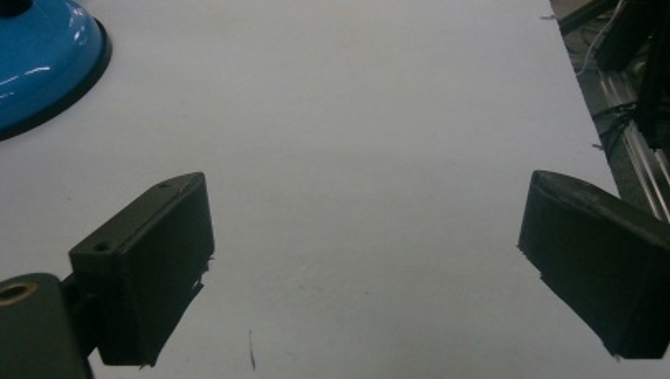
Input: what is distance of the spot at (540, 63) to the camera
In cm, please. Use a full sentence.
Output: In this image, the depth of the spot at (540, 63) is roughly 23.1 centimetres.
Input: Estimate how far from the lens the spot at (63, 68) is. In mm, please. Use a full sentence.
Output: The range from the camera to the spot at (63, 68) is 228 millimetres.
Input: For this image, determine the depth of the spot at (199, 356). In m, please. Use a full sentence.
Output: The spot at (199, 356) is at a depth of 0.142 metres.
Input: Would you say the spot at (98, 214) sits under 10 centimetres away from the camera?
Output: no
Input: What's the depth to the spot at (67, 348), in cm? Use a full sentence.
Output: The depth of the spot at (67, 348) is 5.0 centimetres.
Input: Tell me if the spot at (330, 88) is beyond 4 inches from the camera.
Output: yes
